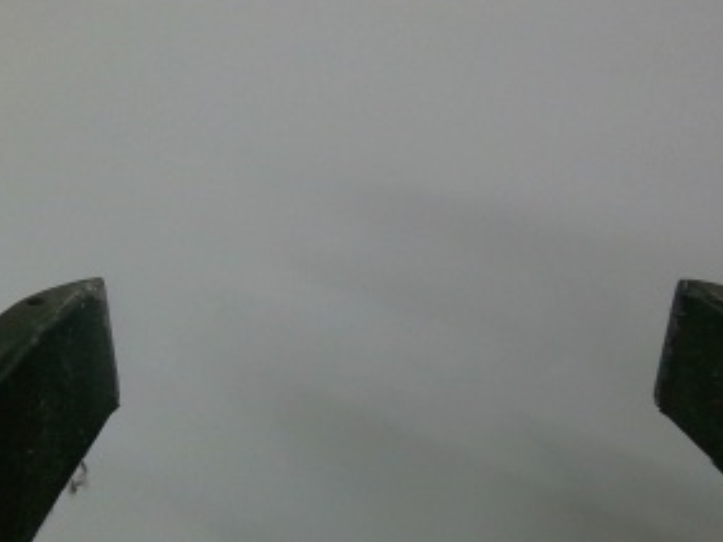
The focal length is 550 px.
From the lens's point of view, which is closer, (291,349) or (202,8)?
(291,349)

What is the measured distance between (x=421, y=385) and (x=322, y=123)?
99 mm

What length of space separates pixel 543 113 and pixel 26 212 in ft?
0.563

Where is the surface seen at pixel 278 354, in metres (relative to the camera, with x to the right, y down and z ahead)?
(-0.021, 0.021, 0.137)

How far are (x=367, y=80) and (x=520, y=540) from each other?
15.2 cm

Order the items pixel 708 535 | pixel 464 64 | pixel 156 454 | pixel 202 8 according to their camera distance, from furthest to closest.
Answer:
pixel 202 8
pixel 464 64
pixel 156 454
pixel 708 535

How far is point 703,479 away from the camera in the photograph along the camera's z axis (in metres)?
0.110

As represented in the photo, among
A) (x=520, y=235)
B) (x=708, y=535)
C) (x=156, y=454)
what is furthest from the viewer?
(x=520, y=235)

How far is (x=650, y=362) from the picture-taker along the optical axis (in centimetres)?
12.4

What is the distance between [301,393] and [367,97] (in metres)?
0.109

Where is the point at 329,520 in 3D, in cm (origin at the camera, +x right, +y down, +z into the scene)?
(-0.7, 5.1, 11.3)

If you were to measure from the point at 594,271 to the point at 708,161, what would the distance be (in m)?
0.051

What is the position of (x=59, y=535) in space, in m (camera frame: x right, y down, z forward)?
(-0.066, 0.058, 0.117)

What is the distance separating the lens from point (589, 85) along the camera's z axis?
180mm

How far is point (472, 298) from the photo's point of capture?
0.457ft

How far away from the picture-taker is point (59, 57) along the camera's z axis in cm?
23.5

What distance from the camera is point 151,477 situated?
123 millimetres

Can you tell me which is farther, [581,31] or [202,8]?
[202,8]

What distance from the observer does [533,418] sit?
120 millimetres

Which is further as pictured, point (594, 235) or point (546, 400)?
point (594, 235)

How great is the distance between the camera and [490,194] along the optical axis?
15.8cm

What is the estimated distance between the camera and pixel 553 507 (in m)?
0.110

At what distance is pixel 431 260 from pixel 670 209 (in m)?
0.064
